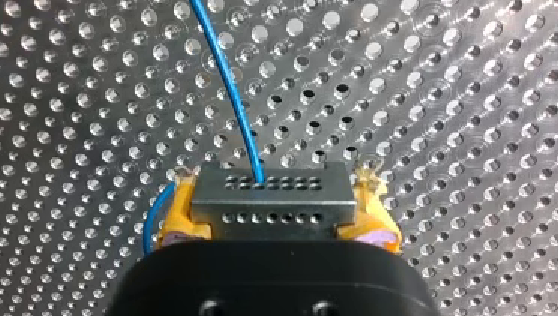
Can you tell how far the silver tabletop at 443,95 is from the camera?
25.7 centimeters

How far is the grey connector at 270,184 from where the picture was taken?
13.0 centimeters

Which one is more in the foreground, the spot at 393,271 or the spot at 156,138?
the spot at 393,271

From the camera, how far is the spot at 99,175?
30.9 centimeters

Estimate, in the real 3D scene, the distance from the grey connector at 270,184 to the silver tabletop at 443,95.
16.4 centimeters

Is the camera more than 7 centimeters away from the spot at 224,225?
yes

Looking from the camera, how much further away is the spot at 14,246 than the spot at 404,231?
4.8 centimeters

